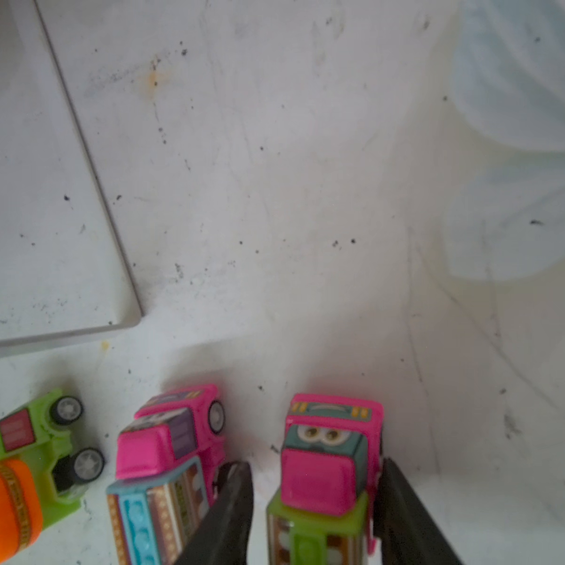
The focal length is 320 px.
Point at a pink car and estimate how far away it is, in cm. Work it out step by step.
Location: (174, 430)
Opposite edges: (130, 424), (223, 444)
Span in the image = √((223 - 130)² + (444 - 424)²) = 95 px
Physical span ≈ 3.1 cm
Depth = focal length × physical span / span in the image = 320 × 3.1 / 95 = 10.4 cm
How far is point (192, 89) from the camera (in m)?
0.119
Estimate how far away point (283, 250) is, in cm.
11.2
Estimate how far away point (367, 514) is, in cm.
8.6
